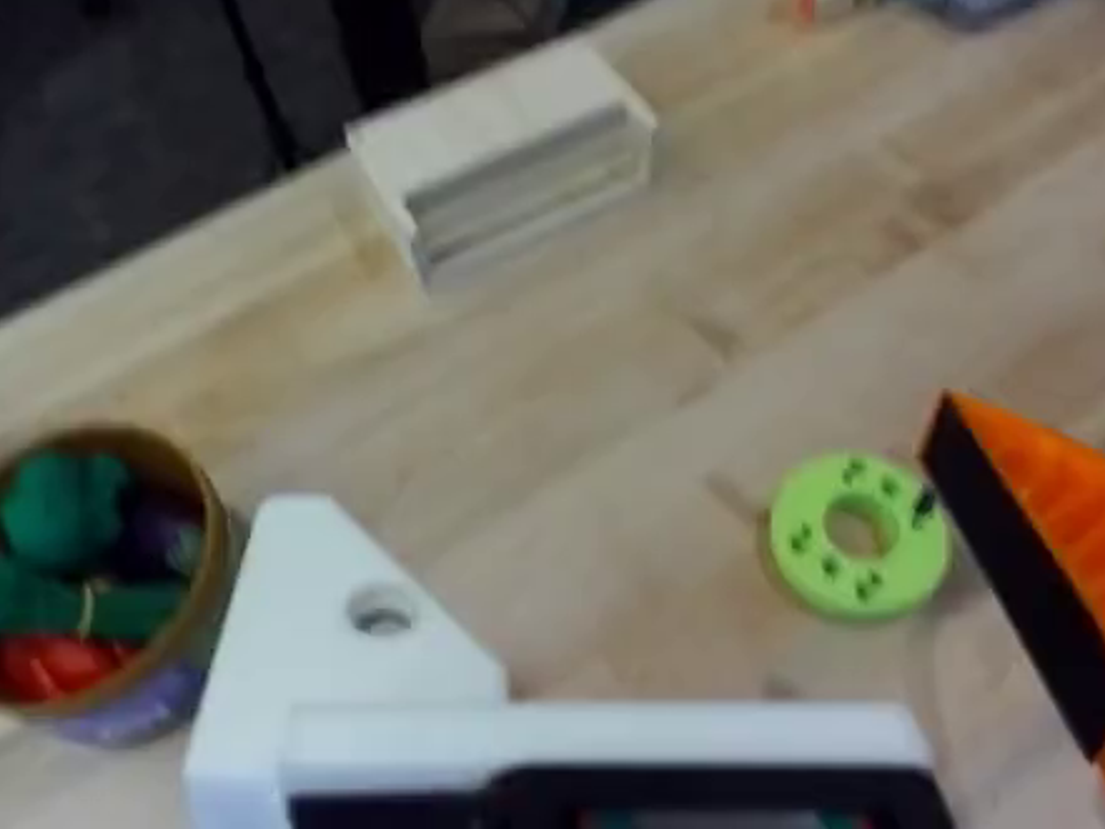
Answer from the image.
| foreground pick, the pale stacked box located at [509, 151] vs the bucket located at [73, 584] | bucket |
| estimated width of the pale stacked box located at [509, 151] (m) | 0.119 |
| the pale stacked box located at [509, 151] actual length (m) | 0.188 |
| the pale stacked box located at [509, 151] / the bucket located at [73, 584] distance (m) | 0.362 |
